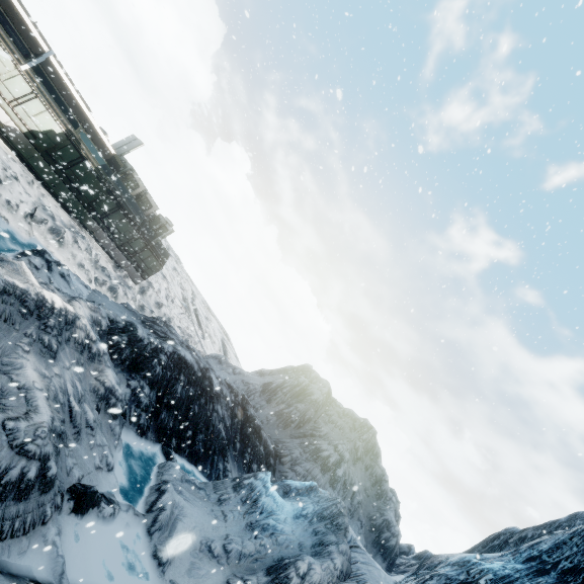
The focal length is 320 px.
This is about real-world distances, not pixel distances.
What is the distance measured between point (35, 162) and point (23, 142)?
1.11 meters

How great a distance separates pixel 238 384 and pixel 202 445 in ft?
58.4

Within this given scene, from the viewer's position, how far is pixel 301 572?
9536 millimetres

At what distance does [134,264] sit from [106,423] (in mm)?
16938

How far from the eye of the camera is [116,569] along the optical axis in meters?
7.24

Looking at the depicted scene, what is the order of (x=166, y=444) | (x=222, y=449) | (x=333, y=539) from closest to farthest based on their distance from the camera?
(x=333, y=539)
(x=166, y=444)
(x=222, y=449)

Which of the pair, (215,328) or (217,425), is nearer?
(217,425)

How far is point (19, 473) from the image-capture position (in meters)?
5.44

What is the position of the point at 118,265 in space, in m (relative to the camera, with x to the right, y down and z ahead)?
(-12.93, -1.97, 23.77)

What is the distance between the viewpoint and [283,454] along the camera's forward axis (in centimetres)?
2712

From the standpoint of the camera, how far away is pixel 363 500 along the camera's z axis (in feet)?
105

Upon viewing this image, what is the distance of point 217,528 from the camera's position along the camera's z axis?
34.6 ft

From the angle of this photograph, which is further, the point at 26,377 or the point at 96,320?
the point at 96,320

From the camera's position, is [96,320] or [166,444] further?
[166,444]

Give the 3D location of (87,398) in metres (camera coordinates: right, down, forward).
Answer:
(-5.95, 3.09, 9.32)

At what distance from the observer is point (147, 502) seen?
31.5 ft

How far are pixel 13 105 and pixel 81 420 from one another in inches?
691

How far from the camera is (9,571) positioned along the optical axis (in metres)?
4.95

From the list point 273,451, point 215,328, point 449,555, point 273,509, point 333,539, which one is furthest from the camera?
point 215,328

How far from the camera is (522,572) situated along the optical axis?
1638 centimetres

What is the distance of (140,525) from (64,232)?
48.0 feet

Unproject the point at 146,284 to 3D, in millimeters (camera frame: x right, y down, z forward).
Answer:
(-13098, -645, 28687)

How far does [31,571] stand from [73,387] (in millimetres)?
4177
